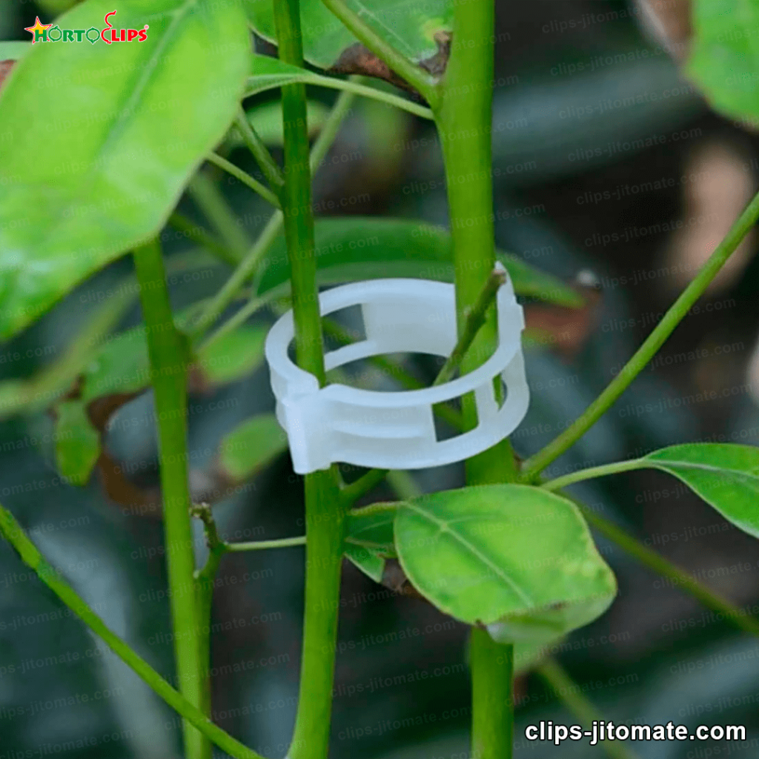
which is nearer, the white plastic clip at (405, 411) or the green leaf at (398, 257)
the white plastic clip
Estimate the white plastic clip at (405, 411)'s real width, not how big it looks in the image. Report lengths in cm.
roughly 2.4 centimetres
Need the farther of the thin side stem at (364, 93) and the green plant stem at (266, 239) from the camera.
the green plant stem
